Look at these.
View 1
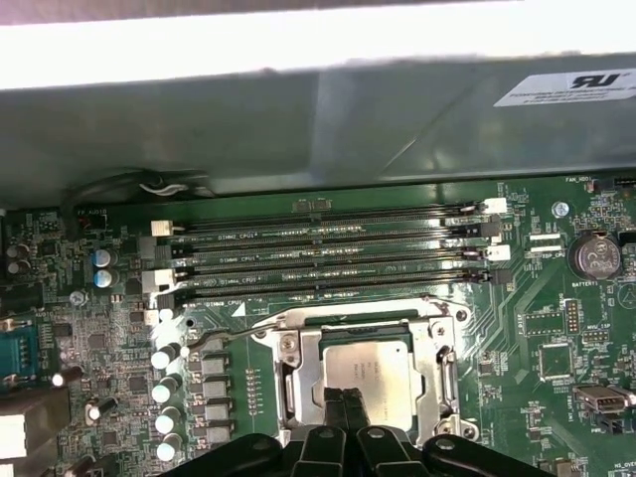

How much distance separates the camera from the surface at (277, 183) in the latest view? The camera is 17.1 cm from the surface at (277, 183) in the latest view.
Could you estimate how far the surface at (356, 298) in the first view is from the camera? It's 18.2 cm away.
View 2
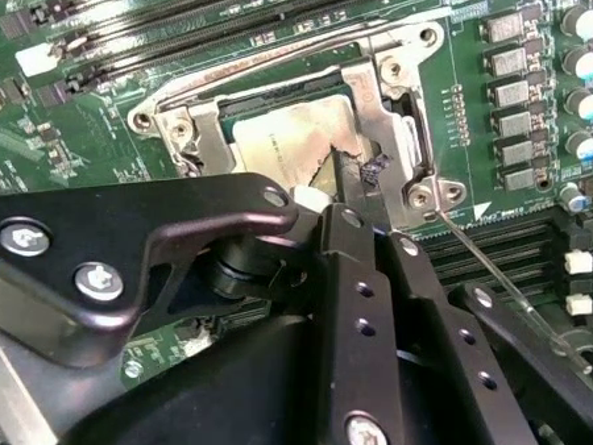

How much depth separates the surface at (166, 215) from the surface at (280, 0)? The surface at (280, 0) sits 5.8 cm further back.
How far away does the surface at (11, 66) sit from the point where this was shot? That's 16.1 cm.
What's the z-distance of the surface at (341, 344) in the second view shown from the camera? 7.7 cm.
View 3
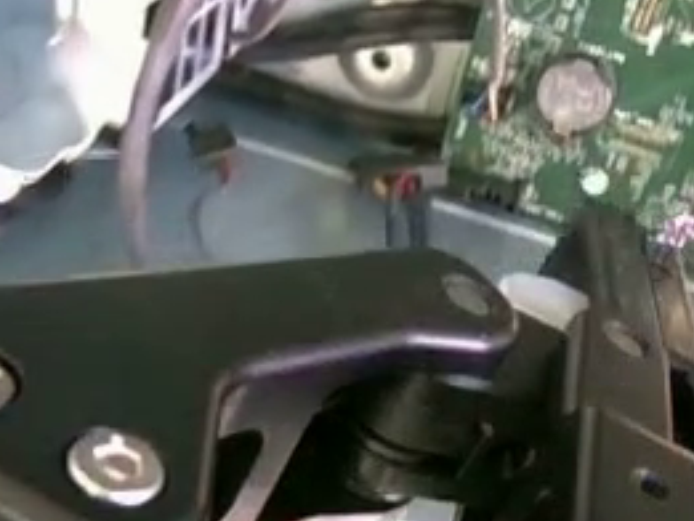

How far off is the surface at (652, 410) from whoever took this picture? Estimated at 10.6 cm.
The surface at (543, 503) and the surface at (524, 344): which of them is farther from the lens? The surface at (524, 344) sits farther back.
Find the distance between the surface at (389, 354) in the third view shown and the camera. Around 10.1 cm.
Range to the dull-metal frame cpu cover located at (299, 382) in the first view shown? Close to 17.5 cm.
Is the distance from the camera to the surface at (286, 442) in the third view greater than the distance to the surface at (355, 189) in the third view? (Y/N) N
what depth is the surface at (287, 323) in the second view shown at About 8.7 cm from the camera.
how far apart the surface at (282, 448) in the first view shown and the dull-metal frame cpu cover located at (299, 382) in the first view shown Estimated: 7.0 cm.
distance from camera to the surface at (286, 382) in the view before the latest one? Roughly 7.6 cm from the viewpoint.
